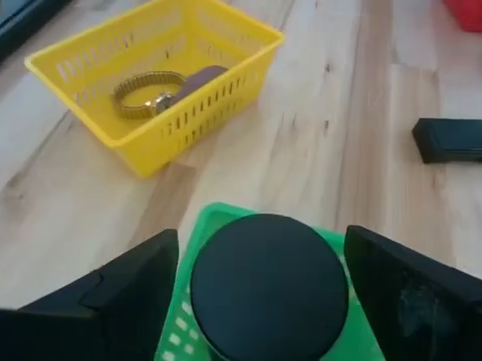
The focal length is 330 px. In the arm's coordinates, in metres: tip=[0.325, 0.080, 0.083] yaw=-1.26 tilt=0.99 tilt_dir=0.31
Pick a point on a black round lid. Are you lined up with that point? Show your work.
Black round lid: at (268, 275)
Spot straight below the gripper: (266, 240)
Gap right in the picture ≈ -0.001 m
Gap up in the picture ≈ -0.016 m
Picture right, in the arm's axes = (cos(yaw), sin(yaw)) = (cos(-1.26), sin(-1.26)) = (0.306, -0.952)
Picture up, in the arm's axes = (-sin(yaw), cos(yaw)) = (0.952, 0.306)
Move = gap right × picture right + gap up × picture up = -0.001 × (0.306, -0.952) + (-0.016) × (0.952, 0.306) = (-0.016, -0.004) m
Goal = tip + move = (0.325, 0.080) + (-0.016, -0.004) = (0.309, 0.076) m
Distance to move = √((-0.016)² + (-0.004)²) = 0.016 m
Lined up (within 0.02 m)? 0.016 < 0.02, so yes
